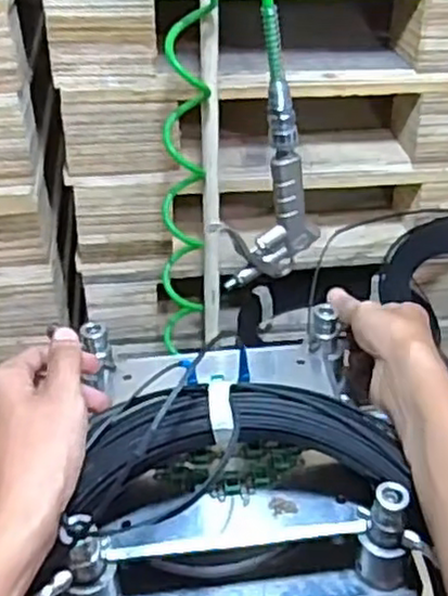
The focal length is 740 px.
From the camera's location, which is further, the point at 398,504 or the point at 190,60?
the point at 190,60

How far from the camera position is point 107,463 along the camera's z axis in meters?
0.44

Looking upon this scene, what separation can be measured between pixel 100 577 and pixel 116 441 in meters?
0.07

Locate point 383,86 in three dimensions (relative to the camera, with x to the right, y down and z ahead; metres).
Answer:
(0.197, -0.263, 0.901)

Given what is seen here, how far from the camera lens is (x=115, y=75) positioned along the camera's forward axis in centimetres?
86.1

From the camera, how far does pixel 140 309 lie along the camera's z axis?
1050 millimetres

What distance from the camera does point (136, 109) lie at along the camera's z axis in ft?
2.92

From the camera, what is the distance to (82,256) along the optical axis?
987 millimetres

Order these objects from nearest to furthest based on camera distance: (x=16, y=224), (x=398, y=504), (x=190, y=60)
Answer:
(x=398, y=504) < (x=190, y=60) < (x=16, y=224)

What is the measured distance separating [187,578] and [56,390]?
0.451 ft

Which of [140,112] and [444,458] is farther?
[140,112]

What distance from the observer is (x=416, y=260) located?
0.96 m

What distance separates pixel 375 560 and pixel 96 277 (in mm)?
643

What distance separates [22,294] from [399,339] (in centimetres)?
68.0

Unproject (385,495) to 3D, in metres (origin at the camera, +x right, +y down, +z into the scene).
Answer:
(0.093, 0.113, 0.428)

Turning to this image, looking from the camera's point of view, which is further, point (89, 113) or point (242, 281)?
point (89, 113)

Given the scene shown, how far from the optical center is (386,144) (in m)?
1.01

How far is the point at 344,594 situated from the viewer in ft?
1.48

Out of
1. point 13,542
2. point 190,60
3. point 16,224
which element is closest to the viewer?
point 13,542

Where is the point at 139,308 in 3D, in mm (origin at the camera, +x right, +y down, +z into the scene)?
(-118, 13, 1049)

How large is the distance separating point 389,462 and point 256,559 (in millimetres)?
103

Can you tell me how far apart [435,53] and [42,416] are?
0.69m

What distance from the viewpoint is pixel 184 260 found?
3.324ft
